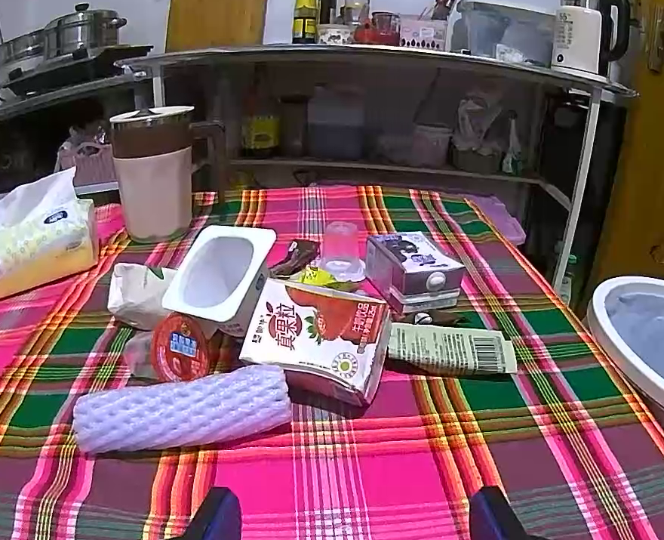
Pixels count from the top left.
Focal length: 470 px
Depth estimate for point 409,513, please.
0.184 metres
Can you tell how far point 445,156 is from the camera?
1.309 metres
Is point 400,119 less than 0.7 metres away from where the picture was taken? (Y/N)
N
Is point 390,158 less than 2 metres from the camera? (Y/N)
Y
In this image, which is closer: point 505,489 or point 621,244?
point 505,489
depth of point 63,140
1.115 metres
